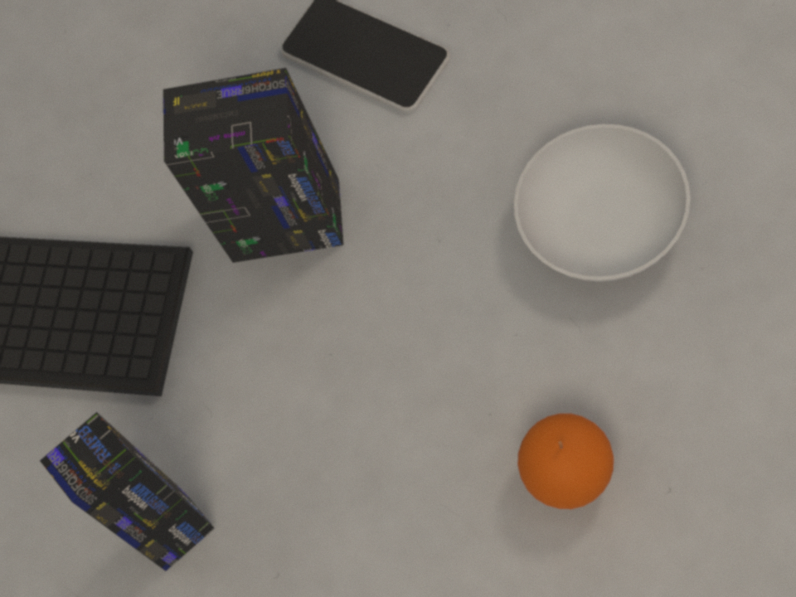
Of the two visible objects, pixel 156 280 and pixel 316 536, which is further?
pixel 156 280

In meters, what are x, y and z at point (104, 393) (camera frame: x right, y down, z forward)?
(-0.241, 0.078, 1.244)

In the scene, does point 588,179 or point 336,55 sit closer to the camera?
point 588,179

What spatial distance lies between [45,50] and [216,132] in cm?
36.2

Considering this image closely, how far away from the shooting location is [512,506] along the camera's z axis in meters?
1.14

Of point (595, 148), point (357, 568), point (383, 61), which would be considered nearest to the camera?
point (357, 568)

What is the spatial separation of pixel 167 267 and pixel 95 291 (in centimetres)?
6.4

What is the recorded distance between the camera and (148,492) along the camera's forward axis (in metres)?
1.06

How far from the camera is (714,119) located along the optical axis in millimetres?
1239

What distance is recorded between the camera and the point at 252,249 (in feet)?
4.10

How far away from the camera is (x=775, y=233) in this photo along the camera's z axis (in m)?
1.19

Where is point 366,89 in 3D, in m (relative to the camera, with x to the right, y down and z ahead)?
(-0.027, -0.179, 1.305)

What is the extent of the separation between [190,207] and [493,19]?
1.015 ft

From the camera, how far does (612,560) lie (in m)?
1.11

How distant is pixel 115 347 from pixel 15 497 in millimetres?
144

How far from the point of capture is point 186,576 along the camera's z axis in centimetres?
116.6

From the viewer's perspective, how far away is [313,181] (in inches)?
45.92
